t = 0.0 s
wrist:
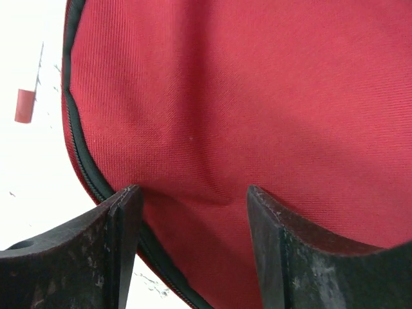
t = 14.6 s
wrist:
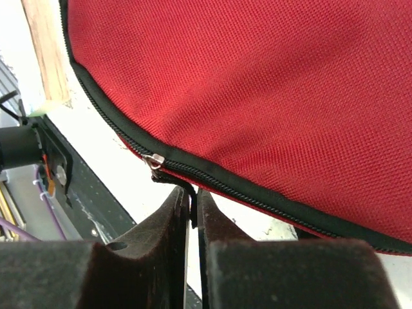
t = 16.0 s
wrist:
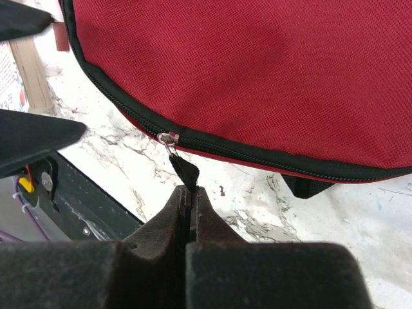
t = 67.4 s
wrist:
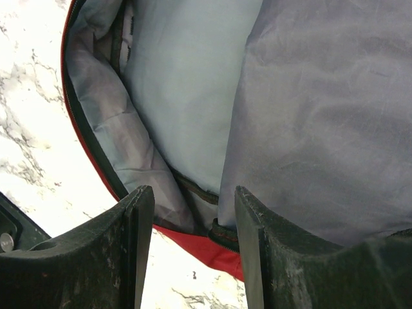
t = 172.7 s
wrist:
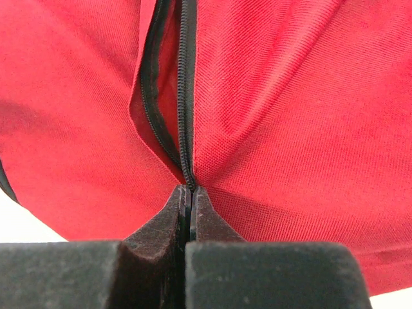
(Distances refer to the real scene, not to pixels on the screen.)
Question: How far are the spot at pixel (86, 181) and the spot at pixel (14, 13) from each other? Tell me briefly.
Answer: roughly 14.3cm

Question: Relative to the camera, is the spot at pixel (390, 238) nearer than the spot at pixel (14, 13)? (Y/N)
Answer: Y

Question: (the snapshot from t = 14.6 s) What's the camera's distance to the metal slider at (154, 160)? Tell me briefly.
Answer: Estimated at 13.0cm.

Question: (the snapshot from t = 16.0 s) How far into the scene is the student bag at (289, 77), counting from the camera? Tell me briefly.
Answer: Roughly 14.8cm.

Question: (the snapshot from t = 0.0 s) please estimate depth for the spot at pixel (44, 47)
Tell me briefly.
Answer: Estimated at 23.8cm.

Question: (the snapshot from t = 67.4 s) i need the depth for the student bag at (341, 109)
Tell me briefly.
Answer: Looks like 17.3cm.

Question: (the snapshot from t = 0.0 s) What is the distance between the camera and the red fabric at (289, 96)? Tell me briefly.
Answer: The camera is 13.9cm from the red fabric at (289, 96).

